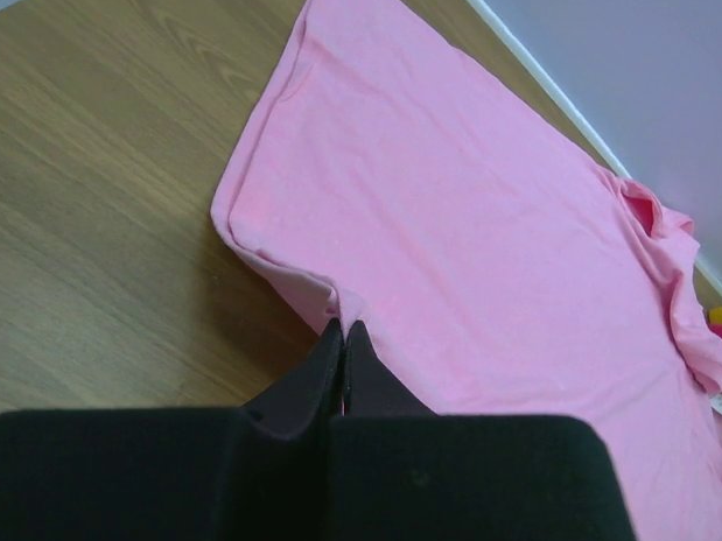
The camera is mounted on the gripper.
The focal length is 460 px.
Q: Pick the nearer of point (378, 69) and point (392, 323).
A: point (392, 323)
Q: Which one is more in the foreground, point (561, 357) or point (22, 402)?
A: point (22, 402)
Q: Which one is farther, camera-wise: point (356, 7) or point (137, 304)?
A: point (356, 7)
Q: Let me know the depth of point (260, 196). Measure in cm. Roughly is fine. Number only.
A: 29
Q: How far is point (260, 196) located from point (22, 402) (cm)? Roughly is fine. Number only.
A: 16
